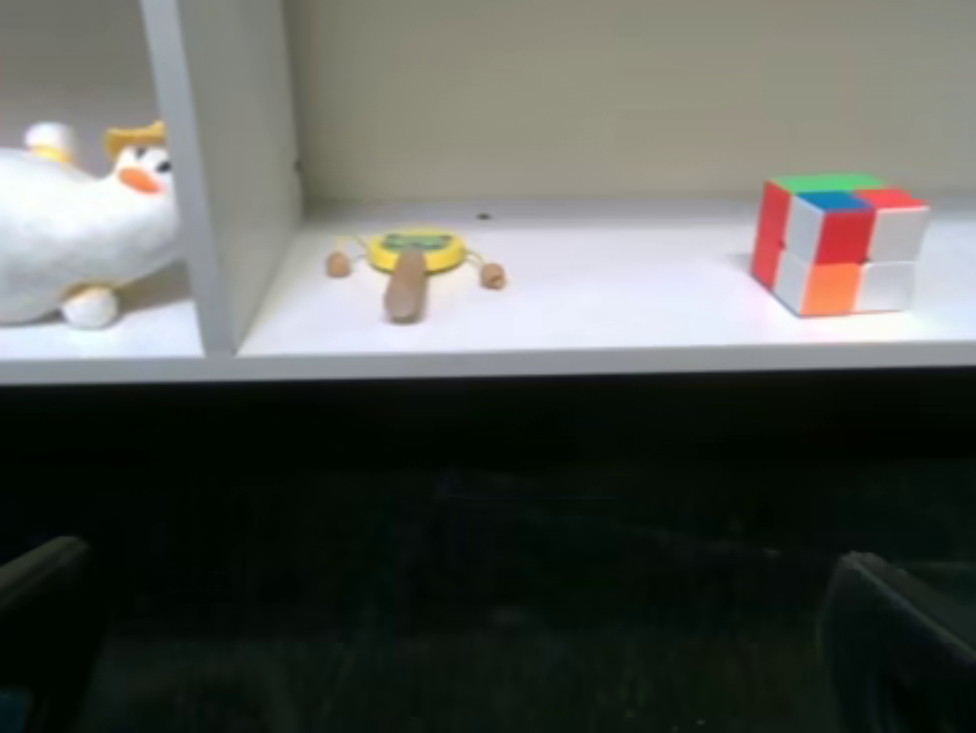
remaining end effector advance to the round cat-face rattle seen at x=412, y=253 = 281mm.
fingertips to the coloured cube seen at x=840, y=237 = 276mm.
end effector lateral offset to the round cat-face rattle seen at x=412, y=253 = Left 31mm.
